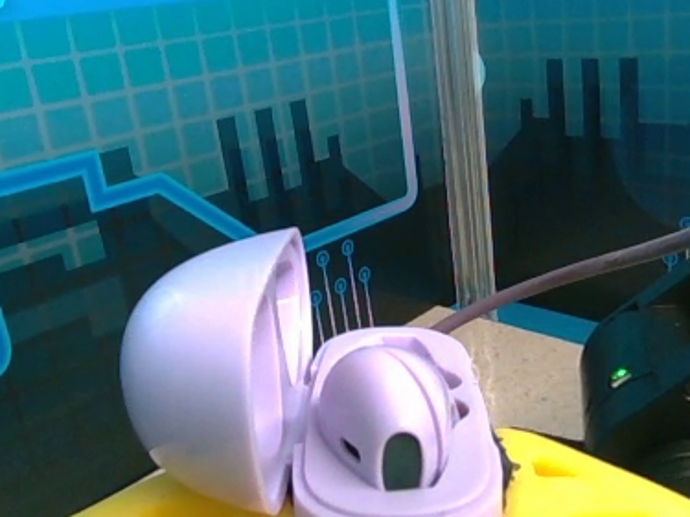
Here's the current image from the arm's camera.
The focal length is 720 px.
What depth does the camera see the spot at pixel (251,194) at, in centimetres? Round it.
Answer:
70
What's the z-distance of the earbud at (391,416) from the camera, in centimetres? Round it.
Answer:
7
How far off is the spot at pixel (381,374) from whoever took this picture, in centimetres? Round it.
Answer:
8
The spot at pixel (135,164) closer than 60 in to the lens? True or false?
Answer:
True
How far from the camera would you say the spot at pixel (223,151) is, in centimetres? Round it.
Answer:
67
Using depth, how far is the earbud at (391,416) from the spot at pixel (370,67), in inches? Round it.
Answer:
29
